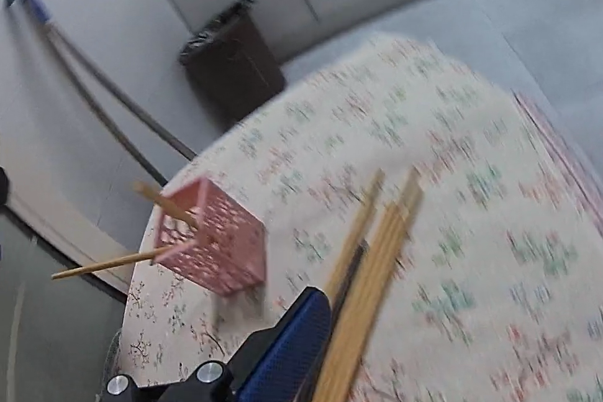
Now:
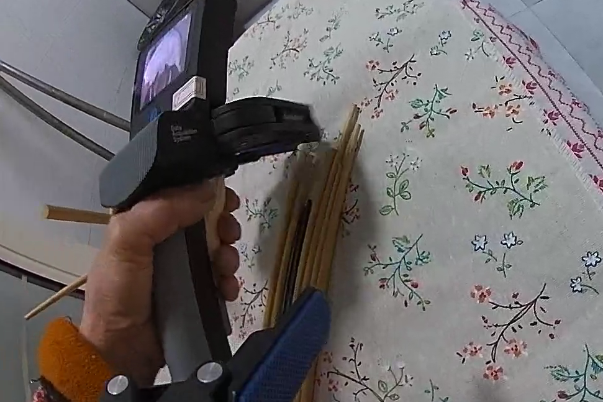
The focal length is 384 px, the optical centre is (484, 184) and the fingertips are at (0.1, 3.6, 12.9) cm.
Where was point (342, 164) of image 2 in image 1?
[399, 217]
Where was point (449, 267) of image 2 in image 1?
[490, 310]
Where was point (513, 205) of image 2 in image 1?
[548, 266]
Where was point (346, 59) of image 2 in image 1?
[410, 128]
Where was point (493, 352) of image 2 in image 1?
[521, 380]
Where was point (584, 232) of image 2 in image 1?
[602, 291]
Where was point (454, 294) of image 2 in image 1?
[492, 331]
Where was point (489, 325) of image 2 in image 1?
[520, 358]
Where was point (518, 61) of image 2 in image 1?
[558, 156]
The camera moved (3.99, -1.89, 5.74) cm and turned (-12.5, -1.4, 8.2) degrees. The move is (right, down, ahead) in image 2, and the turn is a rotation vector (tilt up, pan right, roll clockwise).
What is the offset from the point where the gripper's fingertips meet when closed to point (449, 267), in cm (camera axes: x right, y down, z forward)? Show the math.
In image 1: (490, 310)
Lens distortion: small
Corrected for the turn = (490, 310) rotated by (12.5, 1.4, -8.2) degrees = (510, 220)
Parallax in x = 510 - 449 = 61 px
Pixels from centre = 510 - 484 = 26 px
Depth = (focal length * move right - pixels from centre * move ahead) / parallax = (384 * 3.99 - 26 * 5.74) / 61 = (1532.16 - 149.24) / 61 = 1382.92 / 61 = 22.7 cm
Right of the camera = (x - centre x) * depth / focal length = (449 - 484) * 22.7 / 384 = -2.1 cm
Down from the camera = (y - centre y) * depth / focal length = (267 - 184) * 22.7 / 384 = 4.9 cm
From the fingertips = (right, down, depth) - fingertips = (-2.1, 4.9, 22.7) - (0.1, 3.6, 12.9) = (-2.2, 1.3, 9.8) cm
Between the fingers? no
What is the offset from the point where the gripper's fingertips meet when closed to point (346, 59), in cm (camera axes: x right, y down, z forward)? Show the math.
In image 1: (410, 128)
Lens distortion: too large to triangulate
Depth: about 30.1 cm
Right of the camera: about -11.9 cm
Down from the camera: about -10.7 cm
From the fingertips = (right, down, depth) - fingertips = (-11.9, -10.7, 30.1) - (0.1, 3.6, 12.9) = (-12.0, -14.3, 17.2) cm
Between the fingers? no
